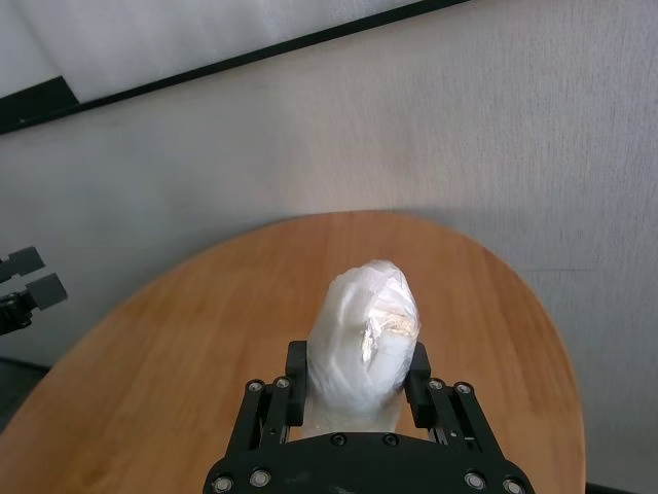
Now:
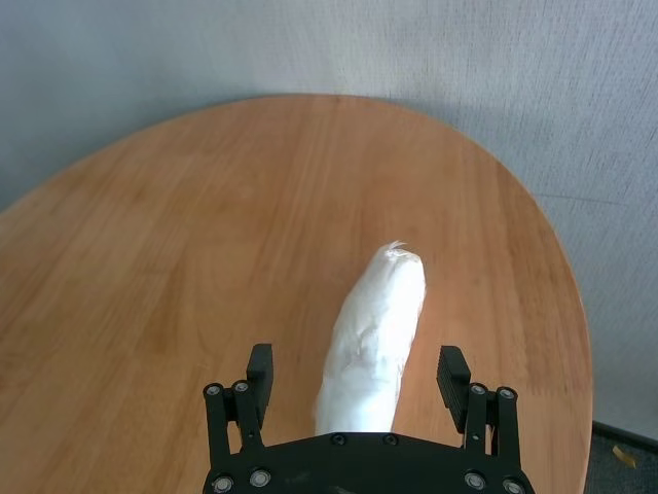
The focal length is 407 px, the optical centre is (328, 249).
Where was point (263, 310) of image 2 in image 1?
hidden
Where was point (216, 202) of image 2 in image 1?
[265, 304]
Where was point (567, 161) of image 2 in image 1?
[543, 240]
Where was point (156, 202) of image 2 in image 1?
[216, 309]
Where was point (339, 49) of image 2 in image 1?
[349, 178]
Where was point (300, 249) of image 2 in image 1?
hidden
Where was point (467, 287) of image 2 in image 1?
[473, 345]
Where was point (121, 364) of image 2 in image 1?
[206, 439]
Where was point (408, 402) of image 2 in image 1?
hidden
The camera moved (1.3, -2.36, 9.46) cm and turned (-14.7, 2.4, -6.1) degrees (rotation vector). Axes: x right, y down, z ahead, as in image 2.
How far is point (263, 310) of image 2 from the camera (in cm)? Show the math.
Match in image 1: hidden, so can't triangulate
Depth ≈ 30.3 cm
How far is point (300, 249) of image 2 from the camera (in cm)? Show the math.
Match in image 1: hidden, so can't triangulate
Depth ≈ 33.5 cm
